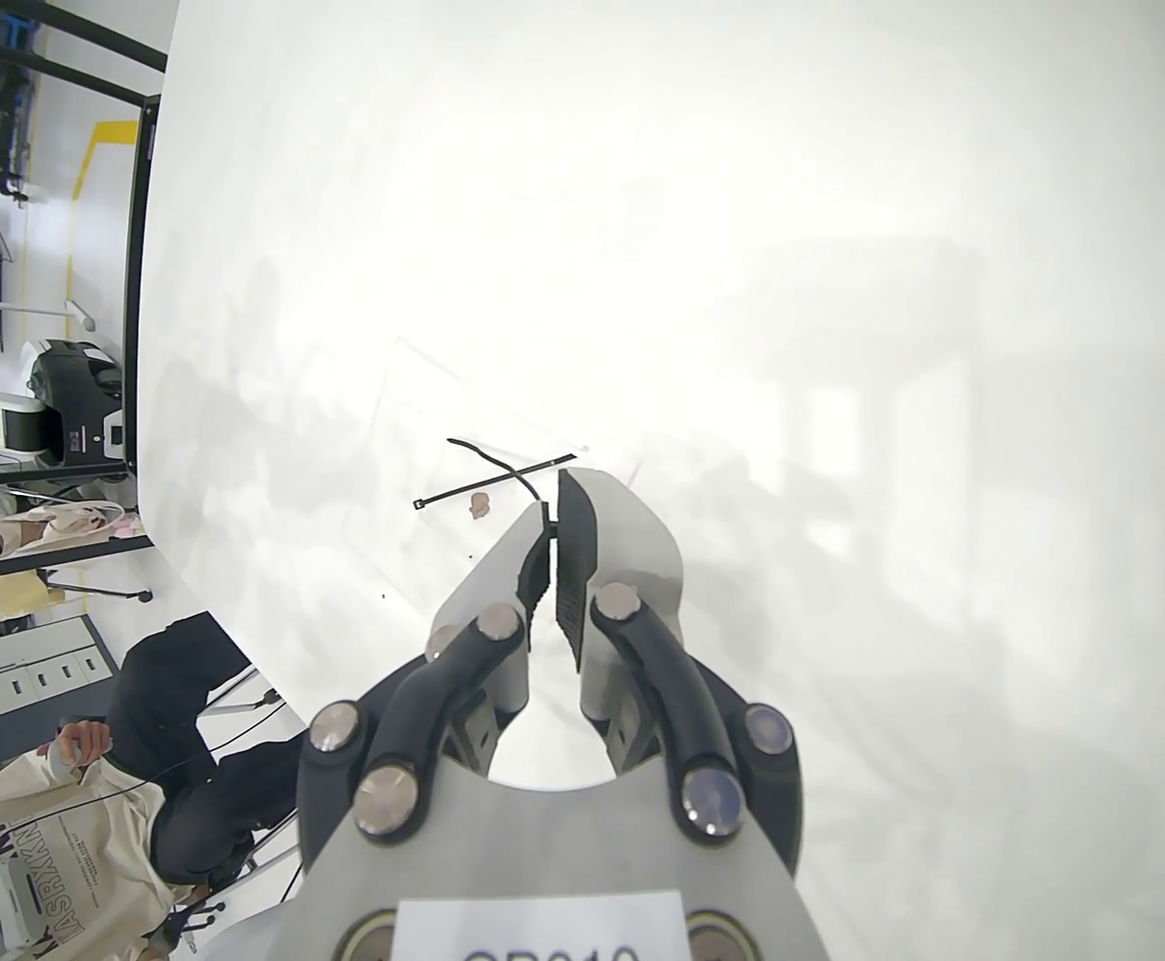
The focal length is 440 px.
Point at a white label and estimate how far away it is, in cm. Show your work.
Pixel: (604, 925)
Endpoints: (396, 925), (685, 925)
Size in the image = 685 - 396 = 289 px
Physical size ~ 3.4 cm
Distance = focal length * physical size / size in the image = 440 * 3.4 / 289 = 5.2 cm
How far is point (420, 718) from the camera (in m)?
0.068
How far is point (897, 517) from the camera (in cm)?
12.9
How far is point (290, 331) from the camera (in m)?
0.263
